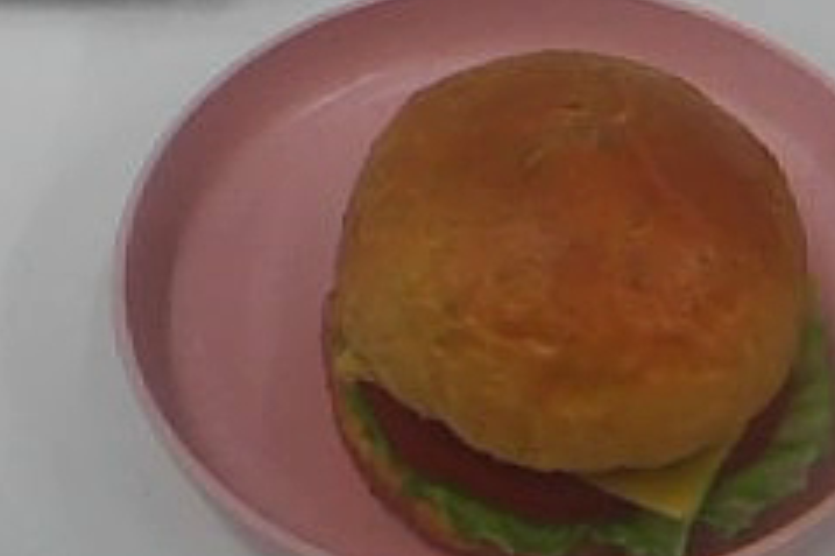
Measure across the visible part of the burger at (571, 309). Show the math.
Physical size: about 10.6 cm
Opposite edges: (326, 309), (815, 309)
Apparent size = 815 - 326 = 489 px
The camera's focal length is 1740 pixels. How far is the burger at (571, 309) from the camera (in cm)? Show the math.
Depth = focal length * physical size / apparent size = 1740 * 10.6 / 489 = 37.7 cm
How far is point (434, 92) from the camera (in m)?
0.386
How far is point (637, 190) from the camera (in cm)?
35.0
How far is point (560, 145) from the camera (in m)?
0.356
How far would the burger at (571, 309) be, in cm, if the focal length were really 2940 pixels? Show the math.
Depth = focal length * physical size / apparent size = 2940 * 10.6 / 489 = 63.7 cm
